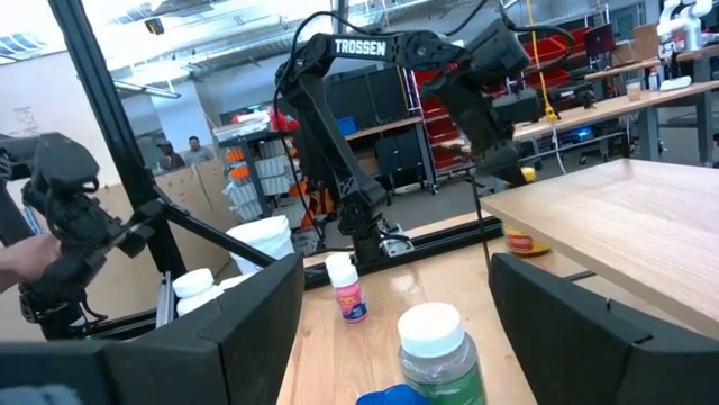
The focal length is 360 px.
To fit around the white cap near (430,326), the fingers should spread 4.7 cm.
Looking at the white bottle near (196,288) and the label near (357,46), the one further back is the label.
